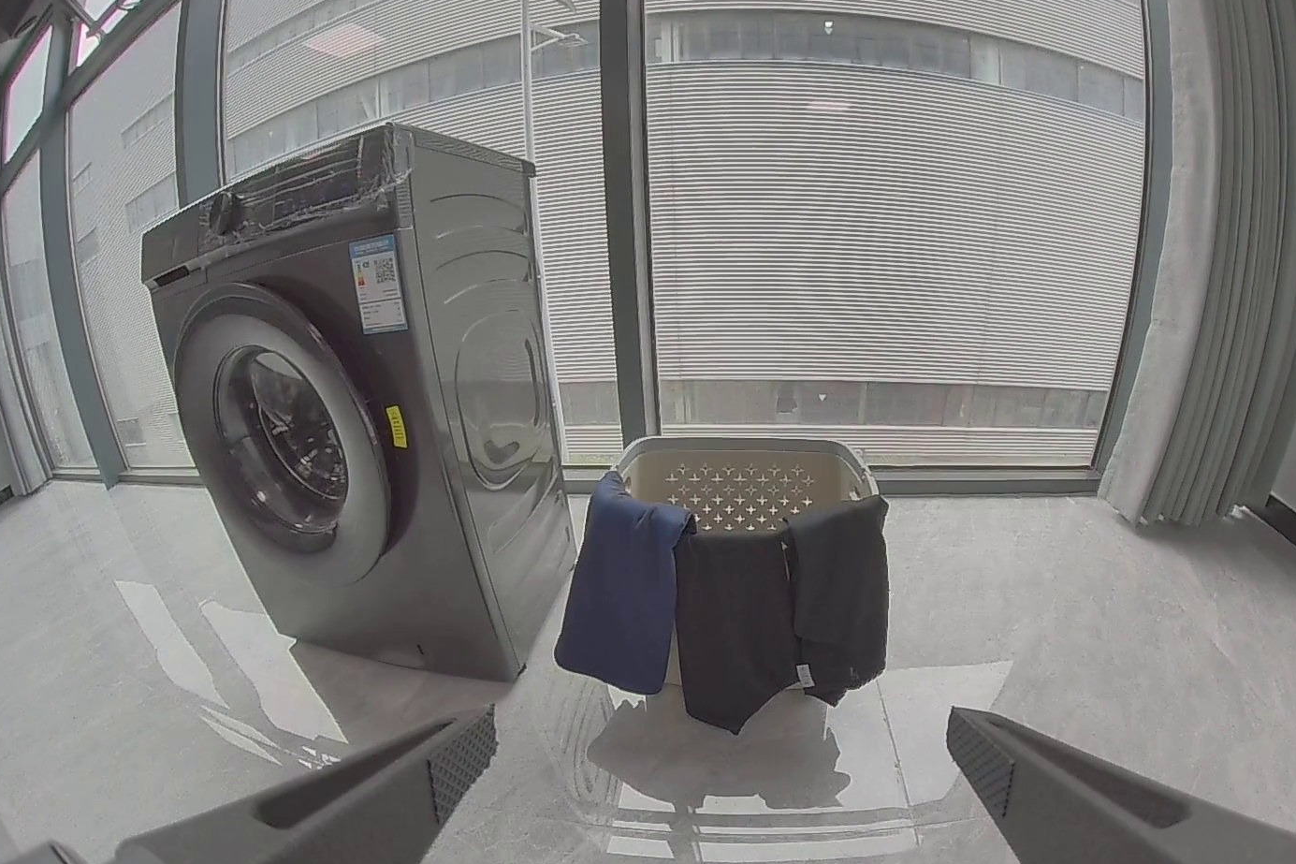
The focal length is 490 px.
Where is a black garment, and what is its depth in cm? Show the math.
Pixel: (783, 601)
Edges: (675, 629), (793, 620)
Apparent span = √((793 − 675)² + (629 − 620)²) = 118 px
Physical span ≈ 15.8 cm
Depth = focal length × physical span / apparent span = 490 × 15.8 / 118 = 65.6 cm
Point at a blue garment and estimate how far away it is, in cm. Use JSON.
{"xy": [626, 584], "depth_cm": 62.0}
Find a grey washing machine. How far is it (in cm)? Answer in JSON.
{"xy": [350, 404], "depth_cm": 49.5}
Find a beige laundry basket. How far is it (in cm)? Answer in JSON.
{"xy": [743, 483], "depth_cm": 85.8}
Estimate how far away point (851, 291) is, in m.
1.208
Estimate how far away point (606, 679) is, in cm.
67.9
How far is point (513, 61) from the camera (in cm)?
94.9
